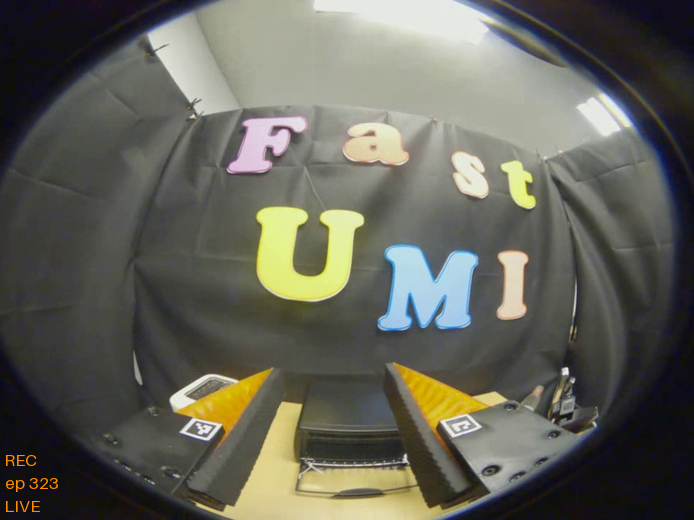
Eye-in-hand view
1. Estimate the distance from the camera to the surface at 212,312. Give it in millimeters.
670
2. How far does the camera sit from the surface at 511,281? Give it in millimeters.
781
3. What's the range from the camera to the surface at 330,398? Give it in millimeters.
481
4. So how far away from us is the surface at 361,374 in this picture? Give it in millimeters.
692
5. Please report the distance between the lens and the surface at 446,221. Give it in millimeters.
800
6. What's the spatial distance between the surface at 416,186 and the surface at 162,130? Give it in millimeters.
1151
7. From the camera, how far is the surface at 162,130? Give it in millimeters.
621
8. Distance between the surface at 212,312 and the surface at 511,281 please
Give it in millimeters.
1148
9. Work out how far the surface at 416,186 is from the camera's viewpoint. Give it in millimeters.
811
